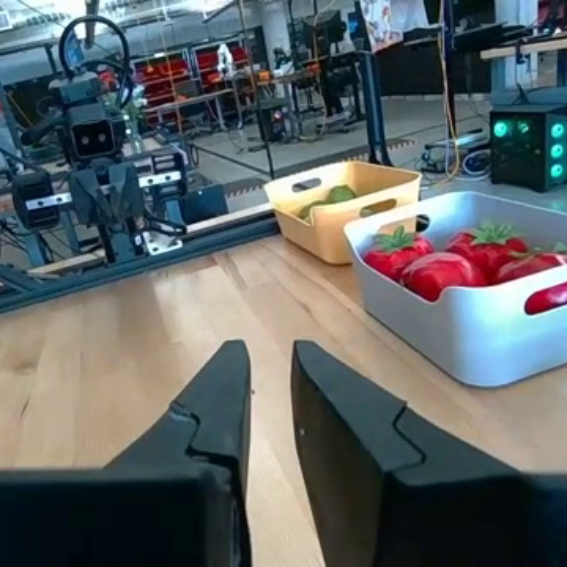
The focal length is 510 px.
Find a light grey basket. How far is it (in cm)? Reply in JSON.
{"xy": [490, 344], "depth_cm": 32.8}
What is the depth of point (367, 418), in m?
0.071
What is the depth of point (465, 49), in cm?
310.1
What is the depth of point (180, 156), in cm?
57.6
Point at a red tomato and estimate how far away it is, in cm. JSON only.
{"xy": [441, 270], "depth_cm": 37.9}
